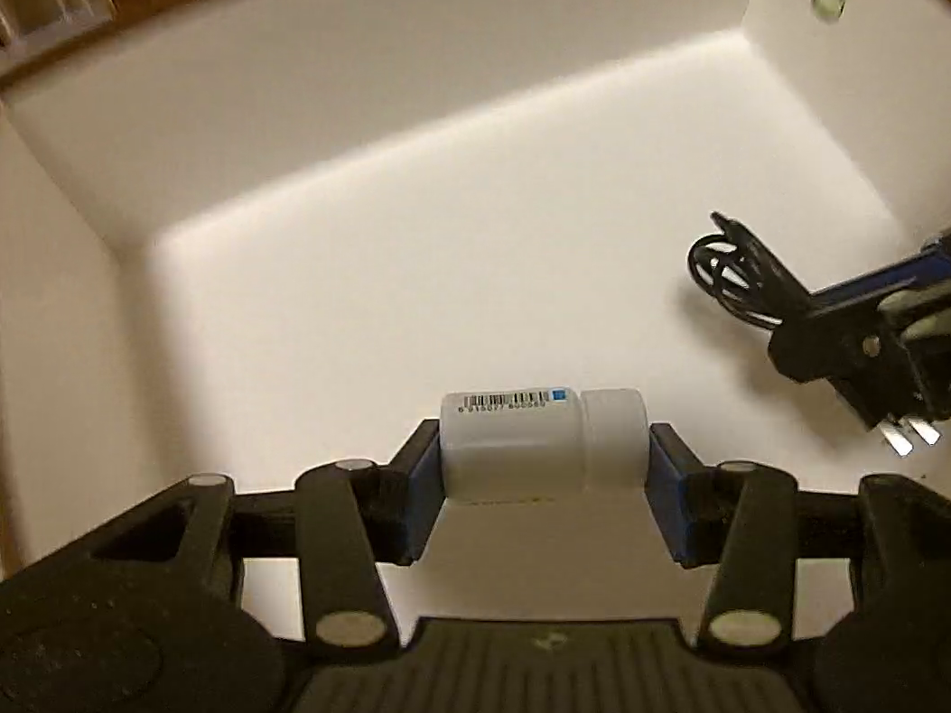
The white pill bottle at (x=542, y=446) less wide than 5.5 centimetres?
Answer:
Yep
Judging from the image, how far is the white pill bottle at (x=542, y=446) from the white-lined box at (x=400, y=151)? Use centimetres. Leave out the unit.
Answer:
17.8
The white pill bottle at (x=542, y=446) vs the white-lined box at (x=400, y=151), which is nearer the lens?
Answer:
white pill bottle
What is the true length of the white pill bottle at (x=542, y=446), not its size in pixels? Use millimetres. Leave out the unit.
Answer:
42
